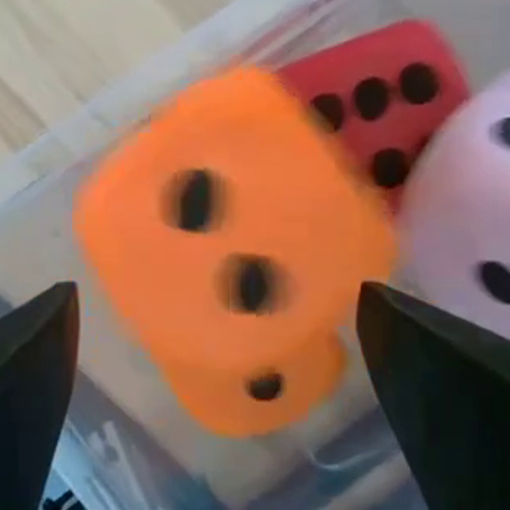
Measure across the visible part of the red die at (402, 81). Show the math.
Physical span ≈ 5.4 cm
Endpoints: (340, 137), (445, 43)
Apparent span = √((445 - 340)² + (137 - 43)²) = 141 px
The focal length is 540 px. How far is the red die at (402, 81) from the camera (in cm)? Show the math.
Depth = focal length · physical span / apparent span = 540 · 5.4 / 141 = 20.7 cm
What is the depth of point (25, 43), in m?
0.298
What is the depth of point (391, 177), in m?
0.221
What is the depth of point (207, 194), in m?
0.201
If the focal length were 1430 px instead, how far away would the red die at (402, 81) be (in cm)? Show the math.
Depth = focal length · physical span / apparent span = 1430 · 5.4 / 141 = 54.8 cm
